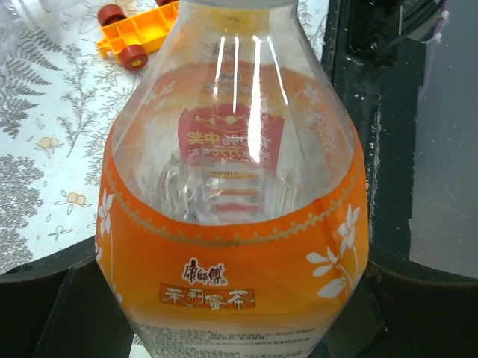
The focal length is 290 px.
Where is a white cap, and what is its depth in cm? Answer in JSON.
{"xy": [35, 22], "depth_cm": 26.8}
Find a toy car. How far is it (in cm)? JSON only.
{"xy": [130, 37], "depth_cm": 30.3}
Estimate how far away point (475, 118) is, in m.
0.394
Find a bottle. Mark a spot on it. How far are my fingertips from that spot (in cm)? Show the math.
Where the fingertips would meet: pixel (230, 217), depth ≈ 14.9 cm
Bottle: pixel (231, 242), depth ≈ 6.0 cm
Ahead = object depth − fingertip depth = 6.0 − 14.9 = -8.9 cm
Right of the fingertips ≈ 0.1 cm
Down from the fingertips ≈ -0.5 cm
Distance = √(ahead² + right² + down²) = √((-8.9)² + 0.1² + (-0.5)²) = 8.9 cm
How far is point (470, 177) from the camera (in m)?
0.378
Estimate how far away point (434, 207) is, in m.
0.359
